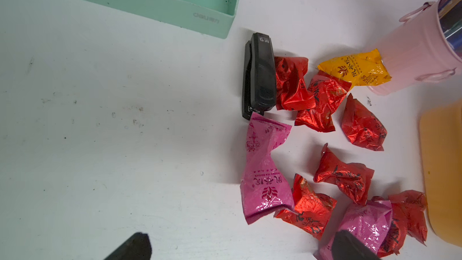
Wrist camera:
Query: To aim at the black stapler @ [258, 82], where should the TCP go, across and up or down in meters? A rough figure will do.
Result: 0.02 right, then 0.03 up
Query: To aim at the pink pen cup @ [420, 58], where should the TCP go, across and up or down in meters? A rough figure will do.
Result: 0.25 right, then 0.05 up
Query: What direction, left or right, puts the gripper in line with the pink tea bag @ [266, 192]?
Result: right
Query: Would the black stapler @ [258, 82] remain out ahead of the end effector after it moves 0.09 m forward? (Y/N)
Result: Y.
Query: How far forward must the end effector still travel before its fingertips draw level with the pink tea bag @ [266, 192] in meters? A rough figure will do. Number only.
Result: 0.08
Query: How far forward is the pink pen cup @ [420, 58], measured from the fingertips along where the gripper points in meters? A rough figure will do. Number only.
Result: 0.22
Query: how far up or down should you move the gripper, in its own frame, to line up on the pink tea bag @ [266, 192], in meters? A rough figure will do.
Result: 0.05 down
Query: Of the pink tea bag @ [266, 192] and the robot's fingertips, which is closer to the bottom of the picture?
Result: The robot's fingertips.
